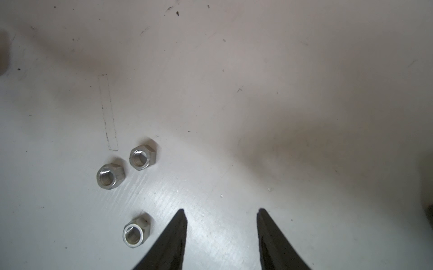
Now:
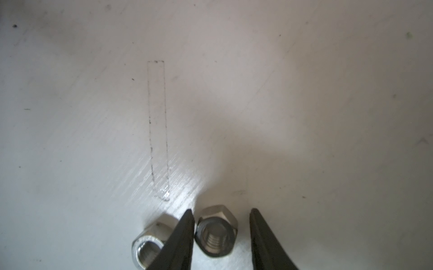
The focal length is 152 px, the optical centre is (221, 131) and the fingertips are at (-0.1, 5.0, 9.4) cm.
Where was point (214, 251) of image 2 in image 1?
[140, 164]
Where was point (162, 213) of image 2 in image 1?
[115, 158]
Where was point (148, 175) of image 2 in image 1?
[105, 138]
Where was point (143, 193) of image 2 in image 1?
[103, 149]
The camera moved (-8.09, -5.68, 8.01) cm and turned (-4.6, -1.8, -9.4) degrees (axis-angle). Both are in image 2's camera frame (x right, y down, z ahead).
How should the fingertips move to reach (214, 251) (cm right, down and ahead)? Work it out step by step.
In image 1: (140, 164)
Lens distortion: small
Without the rotation = (140, 164) rotated by (4.6, 1.8, 9.4) degrees = (144, 138)
Disparity in y = 138 - 251 = -113 px
Pixels from centre = 138 - 131 = 7 px
Depth = (focal length × move down - pixels from centre × move ahead) / disparity = (152 × (-5.68) - 7 × 8.01) / (-113) = (-863.36 - 56.07) / (-113) = -919.43 / (-113) = 8.1 cm
Right of the camera ≈ -0.4 cm
Down from the camera ≈ 6.1 cm
Offset = (right, down, depth) - fingertips = (-0.4, 6.1, 8.1) - (-0.1, 5.0, 9.4) = (-0.3, 1.1, -1.3) cm
Would closing now pinch that exact spot? yes
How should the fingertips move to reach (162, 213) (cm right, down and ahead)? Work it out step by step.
In image 1: (115, 158)
Lens distortion: small
Without the rotation = (115, 158) rotated by (4.6, 1.8, 9.4) degrees = (121, 128)
Disparity in y = 128 - 213 = -85 px
Pixels from centre = 128 - 131 = -3 px
Depth = (focal length × move down - pixels from centre × move ahead) / disparity = (152 × (-5.68) - (-3) × 8.01) / (-85) = (-863.36 - (-24.03)) / (-85) = -839.33 / (-85) = 9.9 cm
Right of the camera ≈ -3.9 cm
Down from the camera ≈ 5.0 cm
Offset = (right, down, depth) - fingertips = (-3.9, 5.0, 9.9) - (-0.1, 5.0, 9.4) = (-3.8, 0.0, 0.5) cm
Would closing now pinch that exact spot? maybe
